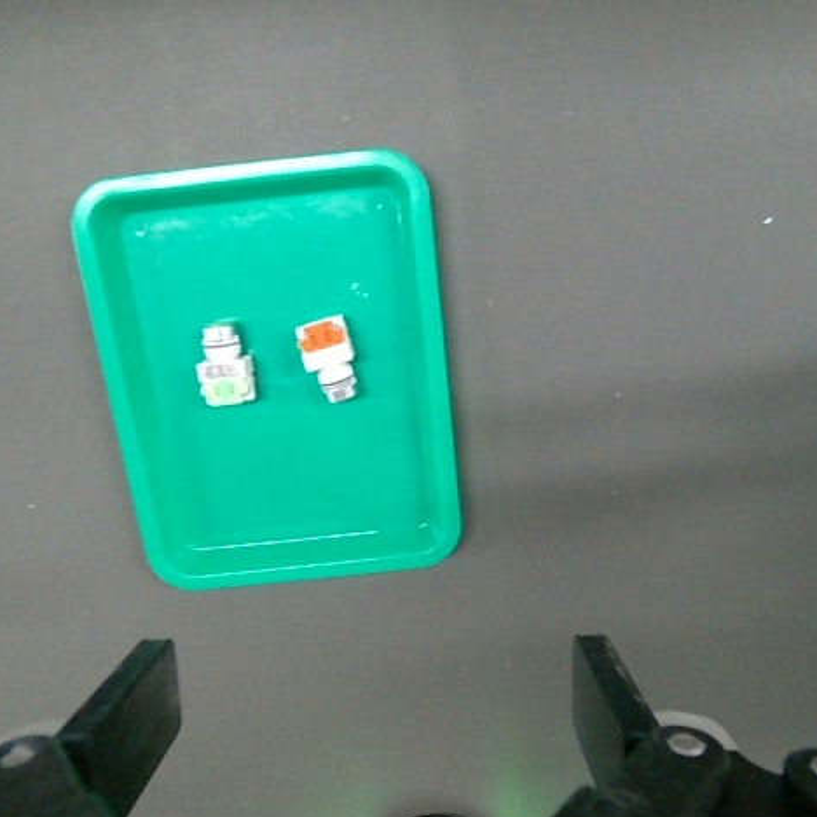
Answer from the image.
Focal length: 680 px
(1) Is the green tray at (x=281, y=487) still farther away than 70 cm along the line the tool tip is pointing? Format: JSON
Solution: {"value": false}
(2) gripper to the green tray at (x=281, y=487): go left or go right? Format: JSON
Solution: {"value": "left"}
